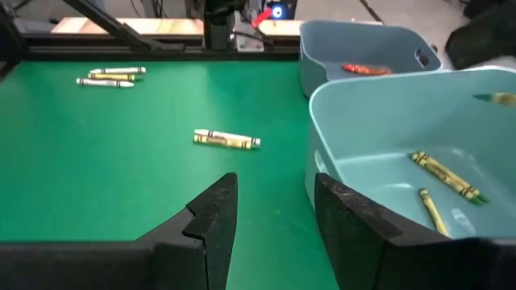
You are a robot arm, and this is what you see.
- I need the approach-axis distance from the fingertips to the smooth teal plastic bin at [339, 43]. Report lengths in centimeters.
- 40.8 centimeters.
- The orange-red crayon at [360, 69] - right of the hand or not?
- Yes.
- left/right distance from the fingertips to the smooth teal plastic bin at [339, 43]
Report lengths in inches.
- 5.4 inches to the right.
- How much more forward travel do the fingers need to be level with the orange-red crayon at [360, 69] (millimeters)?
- 402 millimeters.
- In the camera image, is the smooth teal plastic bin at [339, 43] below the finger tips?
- No.
